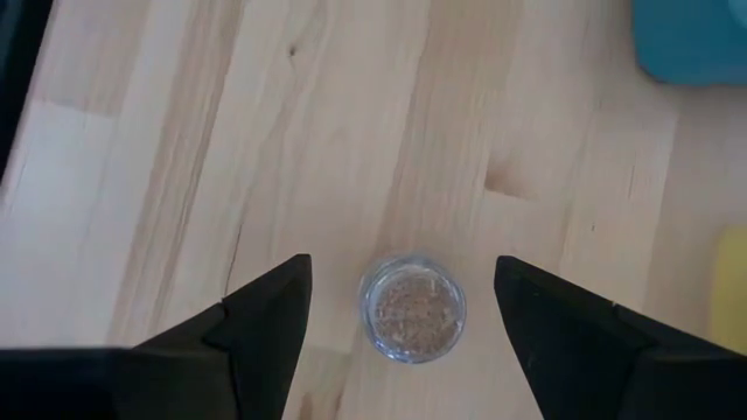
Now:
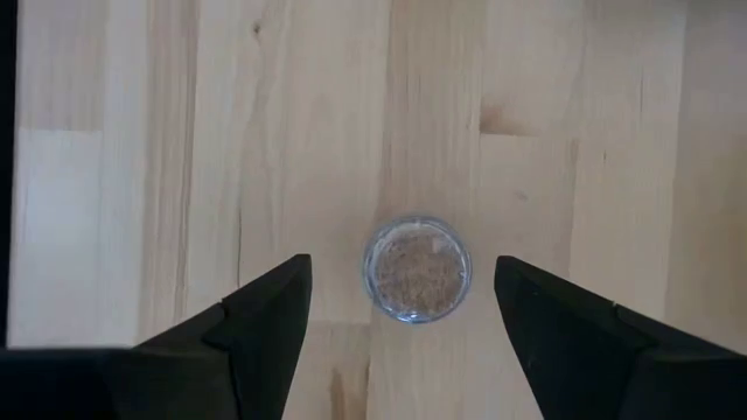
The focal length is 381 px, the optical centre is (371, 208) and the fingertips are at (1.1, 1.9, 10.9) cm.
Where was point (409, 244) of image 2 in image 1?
[412, 286]
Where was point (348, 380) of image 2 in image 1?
[318, 408]
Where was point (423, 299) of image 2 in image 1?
[417, 340]
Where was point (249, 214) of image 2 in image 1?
[251, 221]
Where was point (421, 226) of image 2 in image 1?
[424, 270]
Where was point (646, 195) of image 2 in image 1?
[625, 269]
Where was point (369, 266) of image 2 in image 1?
[368, 301]
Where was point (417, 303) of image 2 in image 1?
[411, 344]
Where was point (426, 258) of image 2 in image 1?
[426, 302]
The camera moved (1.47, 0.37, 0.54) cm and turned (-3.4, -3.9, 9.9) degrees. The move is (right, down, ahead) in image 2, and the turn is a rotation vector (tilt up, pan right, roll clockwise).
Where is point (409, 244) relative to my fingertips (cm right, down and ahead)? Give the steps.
Match in image 1: (412, 286)
Lens distortion: small
Without the rotation = (412, 286) rotated by (3.4, 3.9, -9.9) degrees = (449, 253)
Disparity in x = 449 − 409 = 40 px
Pixels from centre = 449 − 371 = 78 px
Depth = (focal length × move right − pixels from centre × move ahead) / disparity = (381 × 1.47 − 78 × 0.54) / 40 = (560.07 − 42.12) / 40 = 517.95 / 40 = 12.9 cm
Right of the camera = (x − centre x) × depth / focal length = (409 − 371) × 12.9 / 381 = 1.3 cm
Down from the camera = (y − centre y) × depth / focal length = (244 − 208) × 12.9 / 381 = 1.2 cm
Offset = (right, down, depth) − fingertips = (1.3, 1.2, 12.9) − (1.1, 1.9, 10.9) = (0.2, -0.7, 2.0) cm
Between the fingers? no
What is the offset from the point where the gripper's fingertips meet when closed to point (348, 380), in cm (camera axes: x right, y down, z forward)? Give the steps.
Match in image 1: (318, 408)
Lens distortion: small
Without the rotation = (318, 408) rotated by (3.4, 3.9, -9.9) degrees = (377, 383)
Disparity in x = 377 − 348 = 29 px
Pixels from centre = 377 − 371 = 6 px
Depth = (focal length × move right − pixels from centre × move ahead) / disparity = (381 × 1.47 − 6 × 0.54) / 29 = (560.07 − 3.24) / 29 = 556.83 / 29 = 19.2 cm
Right of the camera = (x − centre x) × depth / focal length = (348 − 371) × 19.2 / 381 = -1.2 cm
Down from the camera = (y − centre y) × depth / focal length = (380 − 208) × 19.2 / 381 = 8.7 cm
Offset = (right, down, depth) − fingertips = (-1.2, 8.7, 19.2) − (1.1, 1.9, 10.9) = (-2.3, 6.8, 8.3) cm
Between the fingers? no
